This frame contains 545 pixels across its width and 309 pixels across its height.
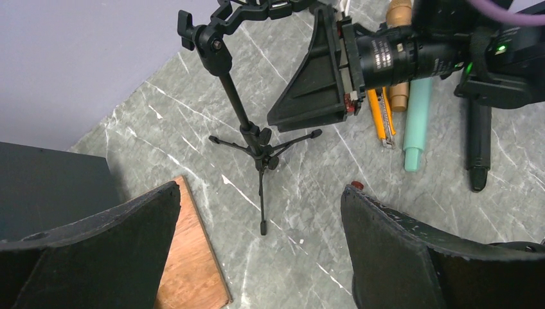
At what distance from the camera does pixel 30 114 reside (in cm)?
45.8

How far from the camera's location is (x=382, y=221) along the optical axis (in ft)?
0.310

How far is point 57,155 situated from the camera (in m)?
0.411

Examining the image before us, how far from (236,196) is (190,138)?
146 millimetres

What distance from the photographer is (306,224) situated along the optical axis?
441 mm

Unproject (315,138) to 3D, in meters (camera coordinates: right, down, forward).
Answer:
(0.076, -0.031, 0.489)

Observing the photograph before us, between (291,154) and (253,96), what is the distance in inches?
5.54

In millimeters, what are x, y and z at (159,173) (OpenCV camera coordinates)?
(-202, 31, 500)

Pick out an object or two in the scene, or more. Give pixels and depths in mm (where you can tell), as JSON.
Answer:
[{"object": "black microphone", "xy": [477, 147], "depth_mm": 424}, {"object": "teal tube", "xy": [417, 125], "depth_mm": 447}, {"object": "black tripod stand", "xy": [247, 125]}, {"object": "wooden board", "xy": [195, 274], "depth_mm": 422}]

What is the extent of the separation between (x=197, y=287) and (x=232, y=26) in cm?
37.0

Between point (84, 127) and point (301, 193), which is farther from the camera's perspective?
point (84, 127)

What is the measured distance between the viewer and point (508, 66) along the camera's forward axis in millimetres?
230

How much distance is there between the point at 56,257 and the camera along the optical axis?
2.48 inches

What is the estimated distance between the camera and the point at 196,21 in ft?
1.916

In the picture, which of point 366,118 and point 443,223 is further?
point 366,118

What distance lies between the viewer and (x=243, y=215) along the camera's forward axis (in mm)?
458

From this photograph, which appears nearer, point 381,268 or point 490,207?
point 381,268

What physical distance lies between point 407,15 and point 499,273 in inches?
22.88
